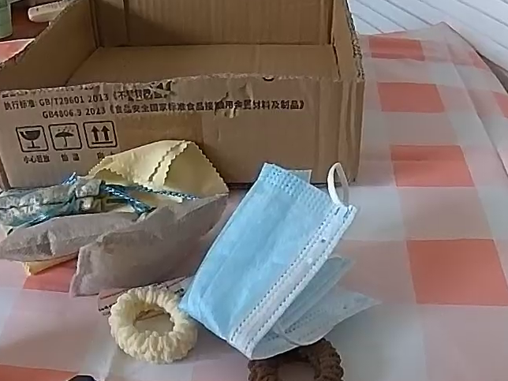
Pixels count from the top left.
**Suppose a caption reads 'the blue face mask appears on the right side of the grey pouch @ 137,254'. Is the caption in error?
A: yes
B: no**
B: no

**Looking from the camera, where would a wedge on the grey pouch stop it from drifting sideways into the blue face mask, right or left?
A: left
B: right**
B: right

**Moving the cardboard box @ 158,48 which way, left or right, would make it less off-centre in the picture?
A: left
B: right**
B: right

